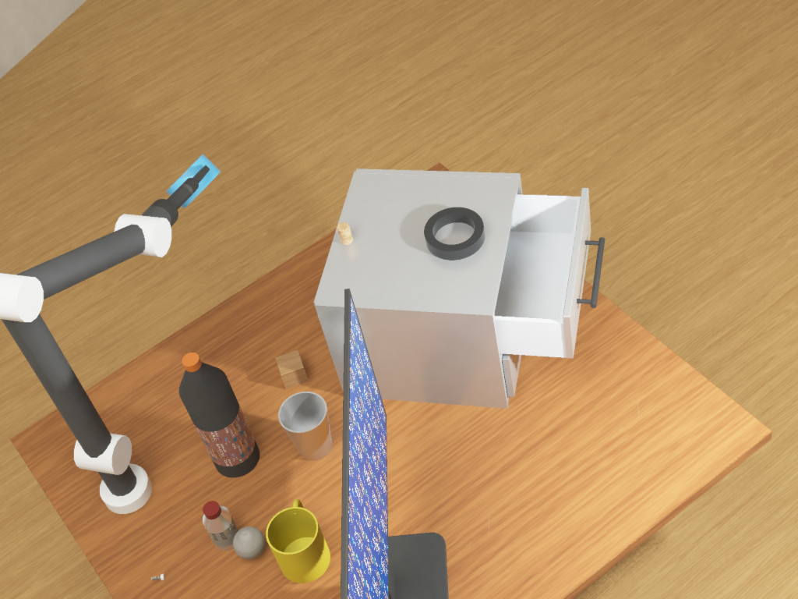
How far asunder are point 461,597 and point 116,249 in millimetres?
828

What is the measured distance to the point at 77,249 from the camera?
2041mm

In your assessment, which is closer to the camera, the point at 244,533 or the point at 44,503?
the point at 244,533

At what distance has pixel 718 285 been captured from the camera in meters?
3.450

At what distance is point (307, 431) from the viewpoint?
2.217 meters

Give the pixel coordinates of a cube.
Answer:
(291, 369)

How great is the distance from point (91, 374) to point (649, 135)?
185.1 centimetres

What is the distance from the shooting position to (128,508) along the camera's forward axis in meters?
2.286

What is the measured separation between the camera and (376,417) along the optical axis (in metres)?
2.059

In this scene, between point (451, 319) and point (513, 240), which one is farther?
point (513, 240)

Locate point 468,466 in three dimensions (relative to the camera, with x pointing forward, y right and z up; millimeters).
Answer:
(2250, 127, -304)

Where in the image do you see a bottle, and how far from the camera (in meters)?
[218, 417], 2.173 meters

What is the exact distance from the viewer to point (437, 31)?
436.8 centimetres

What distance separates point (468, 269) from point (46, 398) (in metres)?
1.831

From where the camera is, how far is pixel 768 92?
390.8 cm

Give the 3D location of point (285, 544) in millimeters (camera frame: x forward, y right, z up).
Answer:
(2190, -201, -432)

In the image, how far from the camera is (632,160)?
12.509ft

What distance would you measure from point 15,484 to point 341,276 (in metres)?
1.608
